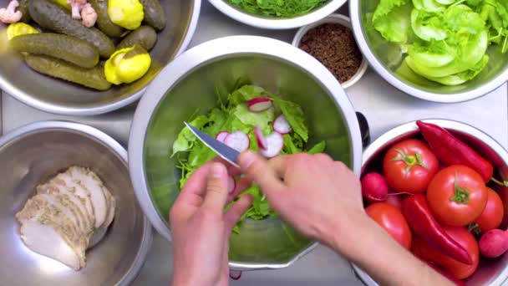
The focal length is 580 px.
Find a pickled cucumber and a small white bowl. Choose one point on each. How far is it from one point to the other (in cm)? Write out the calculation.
Pickled cucumber: at (58, 48), depth ≈ 72.0 cm
Small white bowl: at (340, 22), depth ≈ 77.4 cm
Gap across the image ≈ 36.4 cm
Depth gap = 77.4 − 72.0 = 5.4 cm
Total distance = √(gap across the image² + depth gap²) = √(36.4² + 5.4²) = 36.8 cm
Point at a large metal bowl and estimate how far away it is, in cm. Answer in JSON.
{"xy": [202, 96], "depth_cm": 72.0}
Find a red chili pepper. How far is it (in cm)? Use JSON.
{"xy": [454, 150], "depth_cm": 70.7}
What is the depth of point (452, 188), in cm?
67.5
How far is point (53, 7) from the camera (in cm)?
73.4
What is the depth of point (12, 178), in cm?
76.7
